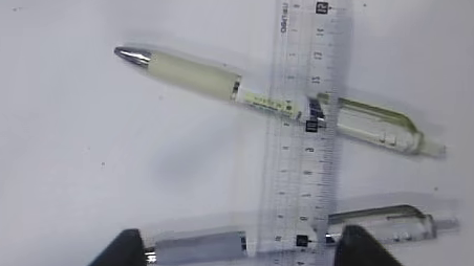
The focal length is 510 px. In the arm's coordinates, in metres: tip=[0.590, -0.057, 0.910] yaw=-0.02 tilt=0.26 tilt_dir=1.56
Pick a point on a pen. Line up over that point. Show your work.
Pen: pixel (386, 128)
Where the gripper would land: (233, 146)
Gap right in the image ≈ 0.067 m
Gap up in the image ≈ 0.010 m
Image right, in the arm's axes = (cos(yaw), sin(yaw)) = (cos(-0.02), sin(-0.02)) = (1.000, -0.020)
Image up, in the arm's axes = (-sin(yaw), cos(yaw)) = (0.020, 1.000)
Move = gap right × image right + gap up × image up = 0.067 × (1.000, -0.020) + 0.010 × (0.020, 1.000) = (0.067, 0.009) m
New position = tip + move = (0.590, -0.057) + (0.067, 0.009) = (0.657, -0.048) m
Distance to move = √(0.067² + 0.009²) = 0.068 m
Already lined up (within 0.02 m)? 0.068 ≥ 0.02, so no
